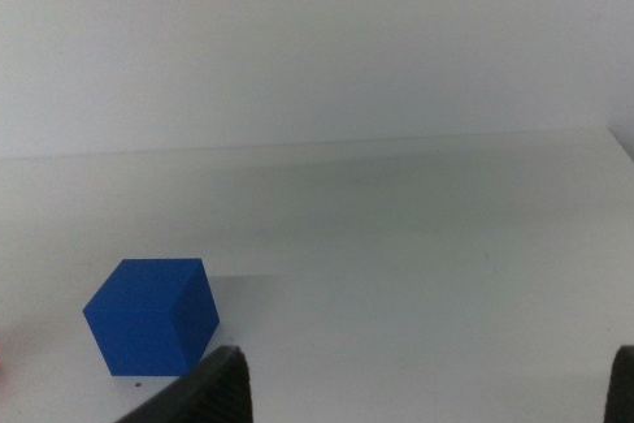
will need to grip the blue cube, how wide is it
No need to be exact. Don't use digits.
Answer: Seventy-six millimetres.
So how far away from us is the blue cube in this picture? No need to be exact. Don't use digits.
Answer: Three hundred sixteen millimetres.
